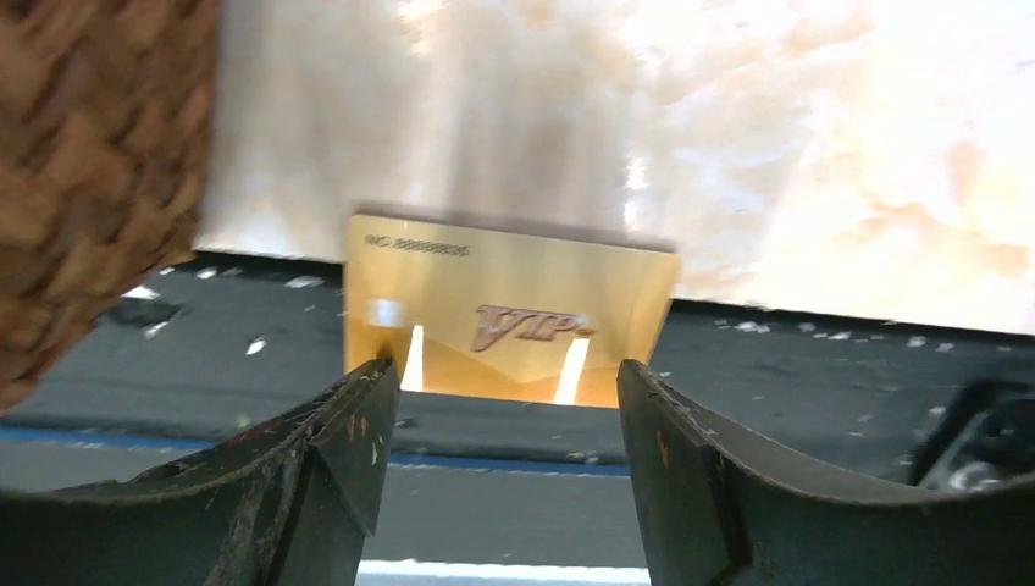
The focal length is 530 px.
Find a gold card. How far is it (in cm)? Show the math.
Location: (508, 314)
Edges: (345, 297), (657, 336)
Size in pixels = √((657 − 345)² + (336 − 297)²) = 314 px
Real size ≈ 8.6 cm
Depth = focal length × real size ÷ size in pixels = 530 × 8.6 ÷ 314 = 14.5 cm
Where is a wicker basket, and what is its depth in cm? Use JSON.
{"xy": [105, 60], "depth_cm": 7.2}
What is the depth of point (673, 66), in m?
0.114
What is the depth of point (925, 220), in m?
0.137
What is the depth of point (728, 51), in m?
0.113
